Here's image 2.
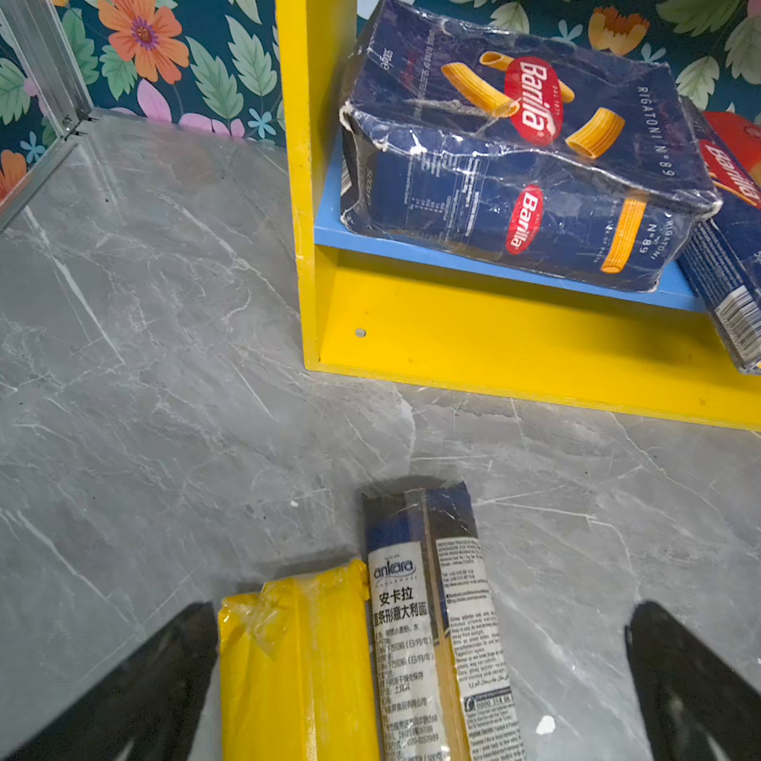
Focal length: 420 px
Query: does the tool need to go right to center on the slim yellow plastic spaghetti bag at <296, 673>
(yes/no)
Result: no
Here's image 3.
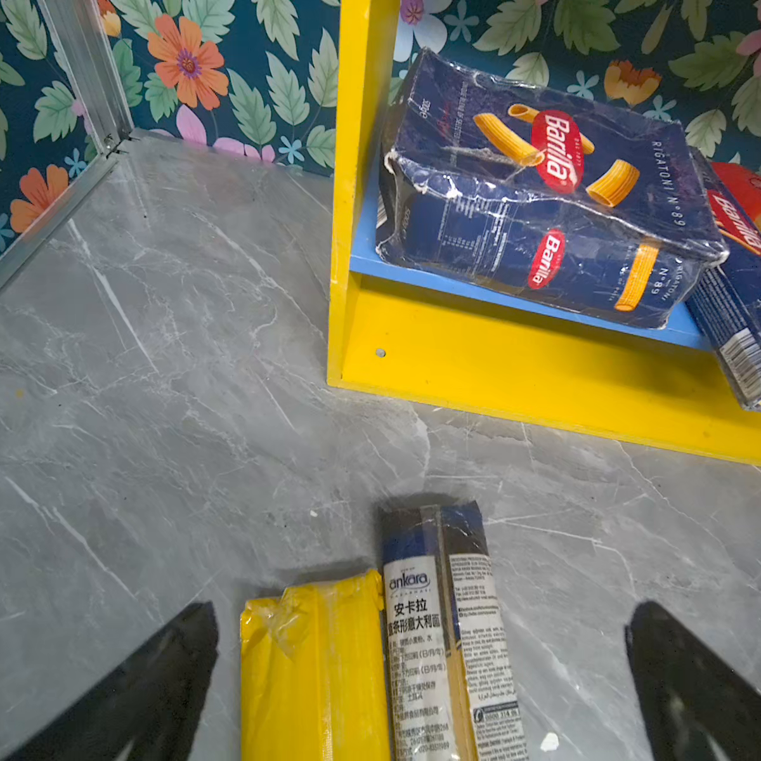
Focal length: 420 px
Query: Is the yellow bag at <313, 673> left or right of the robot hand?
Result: Left, I think.
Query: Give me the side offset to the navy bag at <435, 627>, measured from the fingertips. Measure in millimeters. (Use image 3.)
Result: I'd say 8 mm right.
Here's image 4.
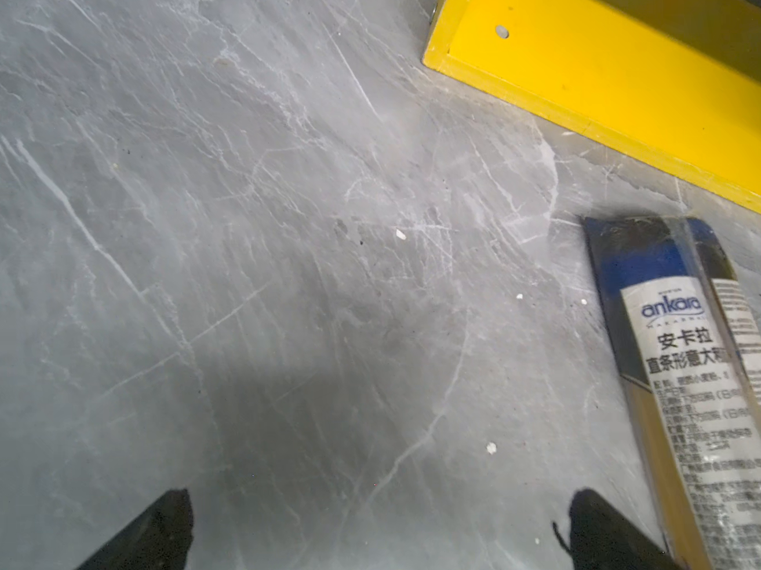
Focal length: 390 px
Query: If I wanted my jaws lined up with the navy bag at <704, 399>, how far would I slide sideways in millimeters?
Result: 146 mm right, approximately.
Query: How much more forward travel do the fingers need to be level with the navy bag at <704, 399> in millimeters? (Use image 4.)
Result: Looks like 72 mm.
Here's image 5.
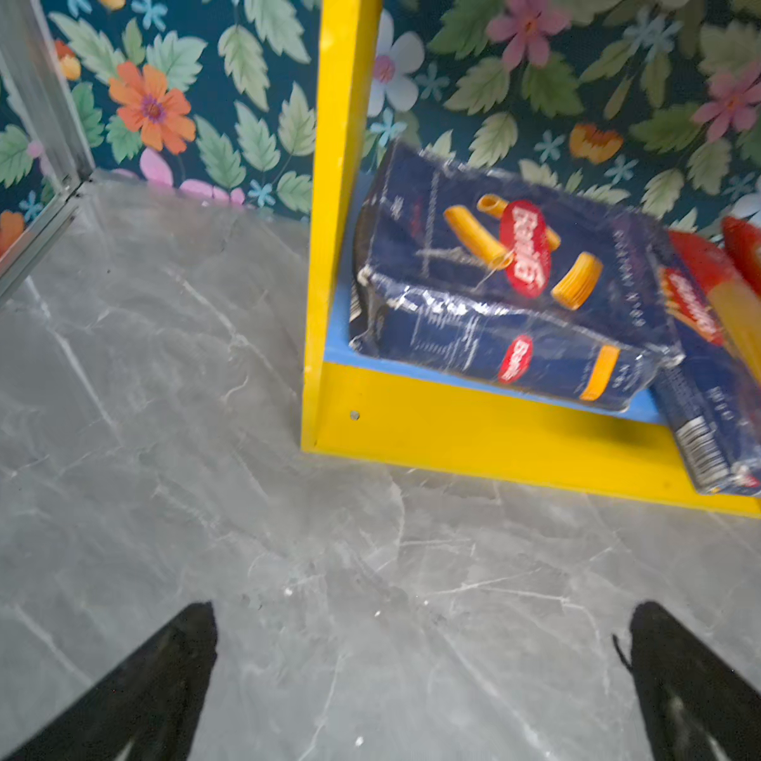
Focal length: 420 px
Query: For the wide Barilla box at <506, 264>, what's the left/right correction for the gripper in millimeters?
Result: I'd say 53 mm right.
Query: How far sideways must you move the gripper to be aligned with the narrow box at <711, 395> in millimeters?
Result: It's 195 mm right.
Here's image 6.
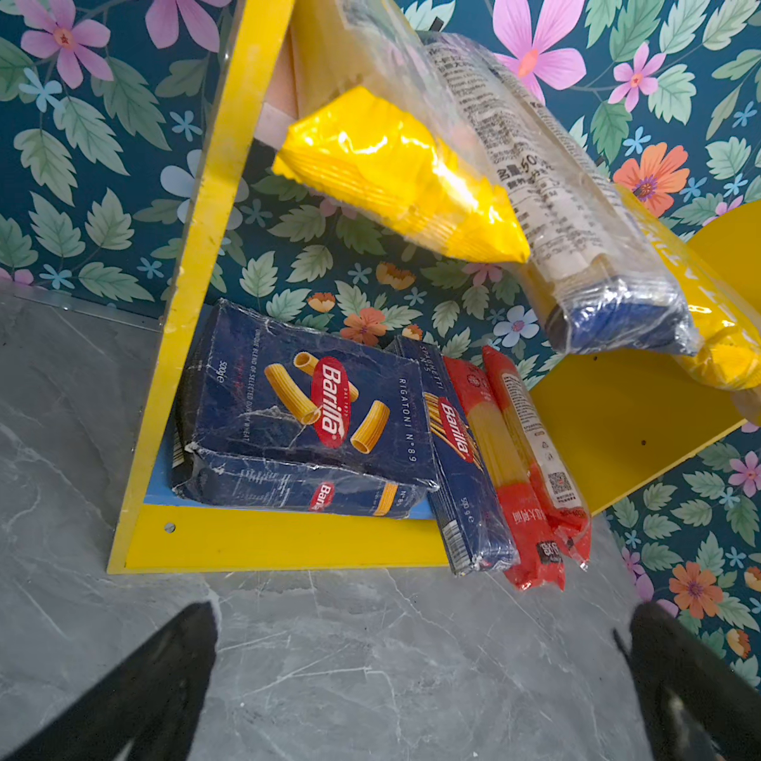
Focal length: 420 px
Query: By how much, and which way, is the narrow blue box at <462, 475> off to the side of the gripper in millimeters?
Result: Looks like 39 mm right.
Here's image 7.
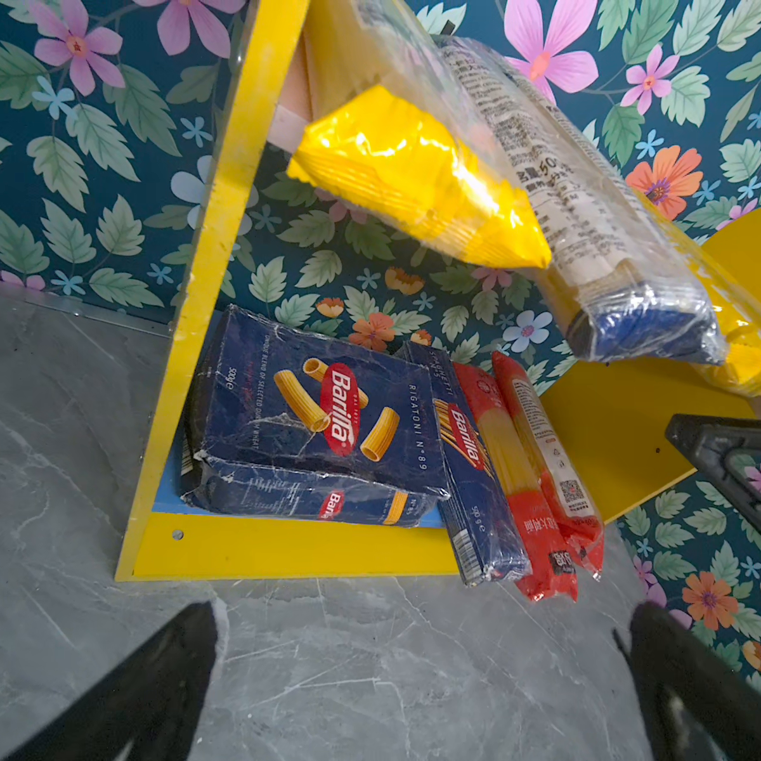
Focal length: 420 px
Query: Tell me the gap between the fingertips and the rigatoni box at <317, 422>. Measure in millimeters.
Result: Around 257 mm, I'd say.
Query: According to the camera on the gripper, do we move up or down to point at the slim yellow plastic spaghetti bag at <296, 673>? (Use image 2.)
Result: The answer is down.
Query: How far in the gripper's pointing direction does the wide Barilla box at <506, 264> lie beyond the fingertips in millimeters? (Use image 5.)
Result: 208 mm.
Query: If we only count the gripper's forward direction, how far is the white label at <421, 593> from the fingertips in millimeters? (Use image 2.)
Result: The white label at <421, 593> is 121 mm ahead.
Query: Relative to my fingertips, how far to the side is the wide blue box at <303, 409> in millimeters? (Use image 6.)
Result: 95 mm left, approximately.
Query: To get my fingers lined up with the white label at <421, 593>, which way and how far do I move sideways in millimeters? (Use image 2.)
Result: Probably 1 mm left.
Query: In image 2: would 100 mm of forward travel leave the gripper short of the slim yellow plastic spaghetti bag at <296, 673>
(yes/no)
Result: no
